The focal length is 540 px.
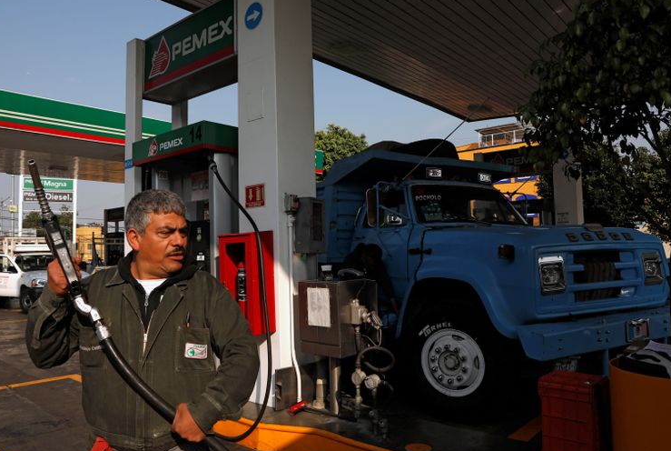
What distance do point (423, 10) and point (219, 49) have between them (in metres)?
3.38

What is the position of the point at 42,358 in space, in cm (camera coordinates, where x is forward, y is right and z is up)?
(224, -124, -56)

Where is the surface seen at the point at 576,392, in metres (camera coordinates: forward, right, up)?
(3.54, 1.57, -1.09)

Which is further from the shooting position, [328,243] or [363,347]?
[328,243]

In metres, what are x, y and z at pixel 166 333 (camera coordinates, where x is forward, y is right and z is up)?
(2.13, -0.67, -0.43)

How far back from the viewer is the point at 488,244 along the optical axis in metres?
4.86

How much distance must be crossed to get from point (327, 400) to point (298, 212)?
72.9 inches

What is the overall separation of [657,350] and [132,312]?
134 inches

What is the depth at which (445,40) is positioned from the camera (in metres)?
9.14

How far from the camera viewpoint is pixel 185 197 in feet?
25.1

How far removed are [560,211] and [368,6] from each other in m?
5.66

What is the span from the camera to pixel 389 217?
19.6 feet

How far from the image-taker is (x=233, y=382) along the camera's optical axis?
6.78 ft

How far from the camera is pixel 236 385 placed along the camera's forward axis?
6.78 feet

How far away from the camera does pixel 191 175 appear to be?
7.51 metres

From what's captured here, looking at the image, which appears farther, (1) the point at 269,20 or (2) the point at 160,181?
(2) the point at 160,181

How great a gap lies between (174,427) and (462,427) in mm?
3341

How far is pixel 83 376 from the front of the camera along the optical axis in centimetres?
223

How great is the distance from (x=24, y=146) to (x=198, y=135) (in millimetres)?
12481

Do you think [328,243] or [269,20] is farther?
[328,243]

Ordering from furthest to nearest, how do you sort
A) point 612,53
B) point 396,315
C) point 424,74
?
point 424,74 > point 396,315 > point 612,53

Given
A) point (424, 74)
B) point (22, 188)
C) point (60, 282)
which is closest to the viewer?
point (60, 282)

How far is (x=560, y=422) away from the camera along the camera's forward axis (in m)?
3.61
